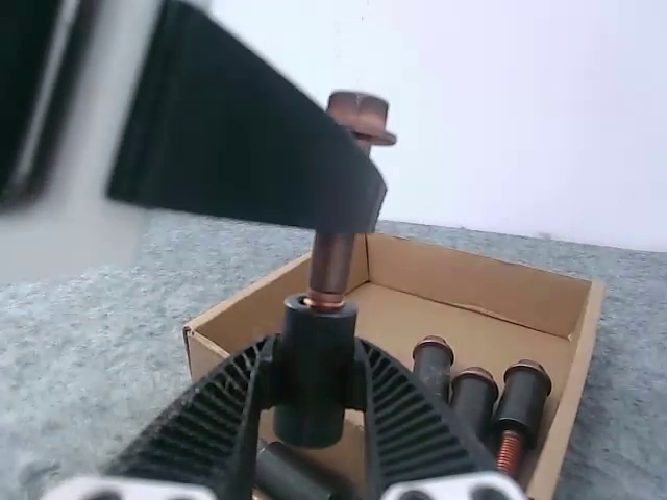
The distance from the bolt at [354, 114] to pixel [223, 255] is 302mm.
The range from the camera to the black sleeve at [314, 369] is 113mm.
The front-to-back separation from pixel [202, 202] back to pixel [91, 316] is 243mm.
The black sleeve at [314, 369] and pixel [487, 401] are 124mm apart.
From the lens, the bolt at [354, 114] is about 103mm away.
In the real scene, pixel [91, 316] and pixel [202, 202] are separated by 287mm, point to point.
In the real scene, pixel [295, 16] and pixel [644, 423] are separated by 391mm, point to point.
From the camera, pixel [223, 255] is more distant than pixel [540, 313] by 116mm.
